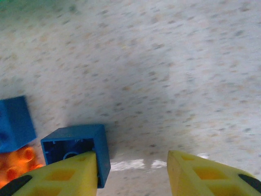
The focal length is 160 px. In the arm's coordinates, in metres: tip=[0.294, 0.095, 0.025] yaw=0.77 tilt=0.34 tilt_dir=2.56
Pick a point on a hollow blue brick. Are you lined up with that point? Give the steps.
Hollow blue brick: at (77, 143)
Going straight down, the gripper lands at: (135, 147)
Gap right in the image ~ -0.034 m
Gap up in the image ~ 0.008 m
Image right, in the arm's axes = (cos(yaw), sin(yaw)) = (cos(0.77), sin(0.77)) = (0.718, 0.696)
Image up, in the arm's axes = (-sin(yaw), cos(yaw)) = (-0.696, 0.718)
Move = gap right * image right + gap up * image up = -0.034 * (0.718, 0.696) + 0.008 * (-0.696, 0.718) = (-0.030, -0.018) m
New position = tip + move = (0.294, 0.095) + (-0.030, -0.018) = (0.264, 0.077) m
Distance to move = sqrt((-0.030)**2 + (-0.018)**2) = 0.035 m
Lined up (within 0.02 m)? 0.035 >= 0.02, so no
